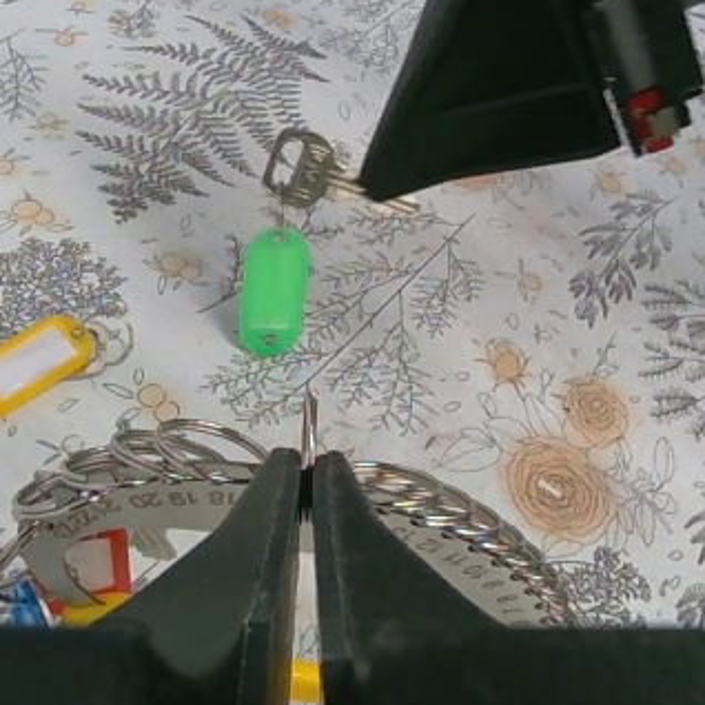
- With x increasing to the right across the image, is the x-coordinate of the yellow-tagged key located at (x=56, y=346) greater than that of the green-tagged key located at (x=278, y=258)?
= no
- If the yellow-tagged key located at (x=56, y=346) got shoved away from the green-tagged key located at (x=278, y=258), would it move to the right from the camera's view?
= no
